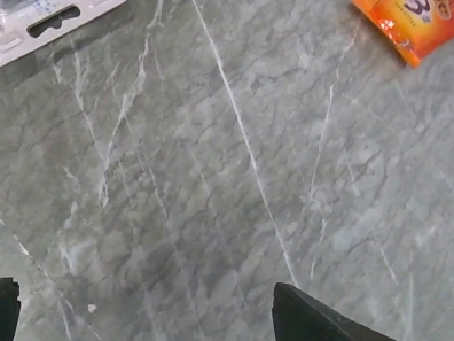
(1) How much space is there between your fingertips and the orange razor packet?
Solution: Approx. 35.9 centimeters
